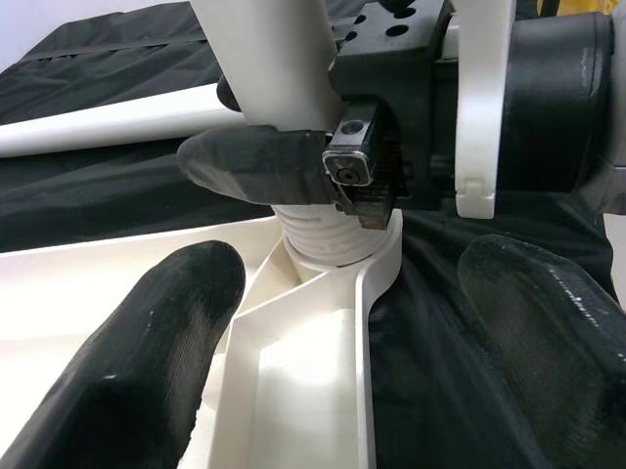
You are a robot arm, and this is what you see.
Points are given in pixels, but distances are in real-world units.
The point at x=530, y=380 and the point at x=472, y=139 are 2.0 inches apart.
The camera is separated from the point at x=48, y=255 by 7.9 inches.
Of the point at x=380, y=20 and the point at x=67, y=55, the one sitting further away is the point at x=67, y=55.
